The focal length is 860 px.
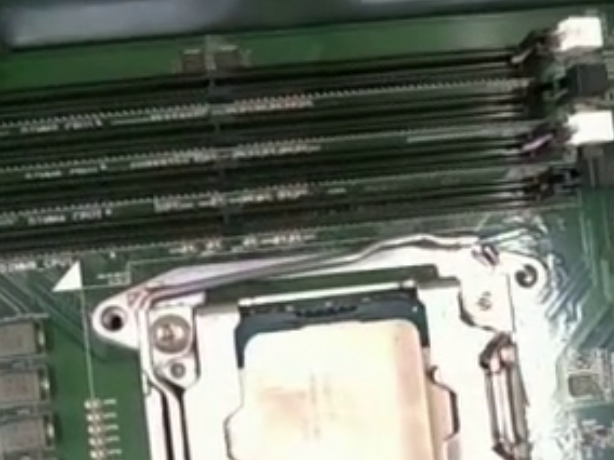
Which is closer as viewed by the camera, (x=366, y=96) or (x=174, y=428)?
(x=174, y=428)

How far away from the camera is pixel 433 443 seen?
0.606ft

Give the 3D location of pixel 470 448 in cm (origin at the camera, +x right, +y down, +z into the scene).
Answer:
(3.6, 4.8, 18.6)

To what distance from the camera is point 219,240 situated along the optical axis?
0.193 metres

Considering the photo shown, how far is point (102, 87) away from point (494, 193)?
0.091 metres

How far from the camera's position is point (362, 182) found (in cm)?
19.9

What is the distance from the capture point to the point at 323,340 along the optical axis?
184 mm

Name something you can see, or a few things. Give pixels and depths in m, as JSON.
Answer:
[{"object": "cpu cover", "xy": [178, 439], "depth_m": 0.181}]

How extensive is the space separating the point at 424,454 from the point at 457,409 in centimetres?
1.2

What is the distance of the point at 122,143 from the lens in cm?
19.1

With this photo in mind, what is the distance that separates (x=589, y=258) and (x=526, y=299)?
18 millimetres

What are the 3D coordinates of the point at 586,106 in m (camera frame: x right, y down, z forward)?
(0.060, -0.026, 0.192)

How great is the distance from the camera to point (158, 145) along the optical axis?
19.3 centimetres

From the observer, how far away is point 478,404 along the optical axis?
0.188 m

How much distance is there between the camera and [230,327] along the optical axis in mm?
184

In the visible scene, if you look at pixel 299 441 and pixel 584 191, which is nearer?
pixel 299 441

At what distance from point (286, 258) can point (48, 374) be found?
59 millimetres
